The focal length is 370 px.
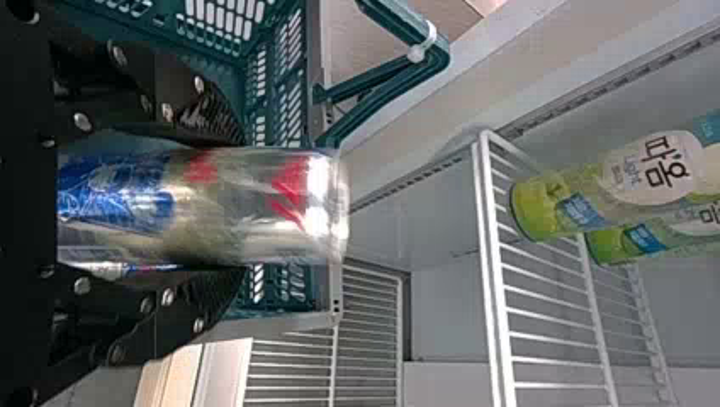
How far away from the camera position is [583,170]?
27.1 centimetres

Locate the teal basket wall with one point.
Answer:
(281, 94)

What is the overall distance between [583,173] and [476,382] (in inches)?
18.61

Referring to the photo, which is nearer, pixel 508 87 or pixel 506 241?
pixel 508 87

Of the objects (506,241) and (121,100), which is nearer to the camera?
(121,100)

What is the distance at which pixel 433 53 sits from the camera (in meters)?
0.20

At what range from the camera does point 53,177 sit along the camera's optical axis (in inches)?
3.54

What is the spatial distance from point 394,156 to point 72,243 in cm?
28.9

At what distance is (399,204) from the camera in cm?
49.4

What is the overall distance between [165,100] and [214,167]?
33 millimetres

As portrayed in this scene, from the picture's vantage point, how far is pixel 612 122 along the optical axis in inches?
12.65

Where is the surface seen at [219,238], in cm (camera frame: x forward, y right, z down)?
(15.3, -6.1, 1.5)

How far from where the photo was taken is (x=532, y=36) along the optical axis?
0.816 feet

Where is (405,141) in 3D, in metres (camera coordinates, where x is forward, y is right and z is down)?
(0.367, 0.039, -0.060)

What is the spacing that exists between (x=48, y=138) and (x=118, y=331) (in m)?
0.06

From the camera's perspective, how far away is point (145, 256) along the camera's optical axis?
0.16 metres

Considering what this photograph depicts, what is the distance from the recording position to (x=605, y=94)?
289 millimetres

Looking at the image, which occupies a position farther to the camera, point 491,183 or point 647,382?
point 647,382
